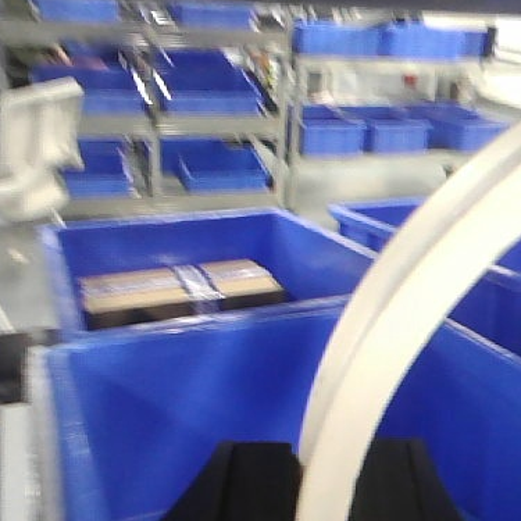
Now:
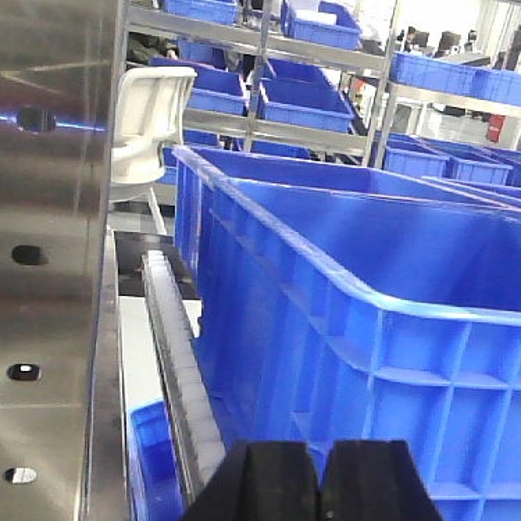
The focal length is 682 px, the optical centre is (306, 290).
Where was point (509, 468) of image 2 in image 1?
out of view
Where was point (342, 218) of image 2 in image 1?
[239, 348]
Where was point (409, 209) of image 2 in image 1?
[315, 322]
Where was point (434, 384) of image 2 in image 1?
out of view
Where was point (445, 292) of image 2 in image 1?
hidden
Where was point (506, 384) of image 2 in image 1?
out of view
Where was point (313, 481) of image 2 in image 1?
on the gripper
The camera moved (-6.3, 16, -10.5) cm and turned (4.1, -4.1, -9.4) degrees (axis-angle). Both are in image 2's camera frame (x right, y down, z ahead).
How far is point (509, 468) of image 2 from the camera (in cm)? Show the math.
Same point in image 1: out of view, so can't triangulate
Depth: about 30.9 cm
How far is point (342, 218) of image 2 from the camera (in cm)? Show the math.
Same point in image 1: (239, 348)
Lens distortion: small
Without the rotation = (239, 348) rotated by (-4.1, 4.1, 9.4) degrees = (275, 389)
Disparity in y = 389 - 218 = 171 px
Pixels from centre = 389 - 290 = 99 px
Depth = (focal length * move down - pixels from centre * move ahead) / disparity = (682 * 16 - 99 * (-10.5)) / 171 = (10912 - (-1039.5)) / 171 = 11951.5 / 171 = 69.9 cm
